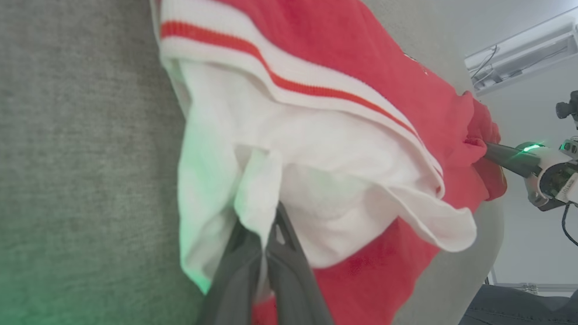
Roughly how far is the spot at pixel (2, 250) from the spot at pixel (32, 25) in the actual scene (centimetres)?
Roughly 5.8 centimetres
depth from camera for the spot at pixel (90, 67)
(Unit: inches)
Roughly 3.0 inches
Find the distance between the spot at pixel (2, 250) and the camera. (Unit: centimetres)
Roughly 5.7 centimetres
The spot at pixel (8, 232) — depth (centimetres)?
Roughly 5.9 centimetres
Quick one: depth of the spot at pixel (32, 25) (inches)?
Roughly 2.7 inches
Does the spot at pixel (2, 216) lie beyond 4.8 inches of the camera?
No
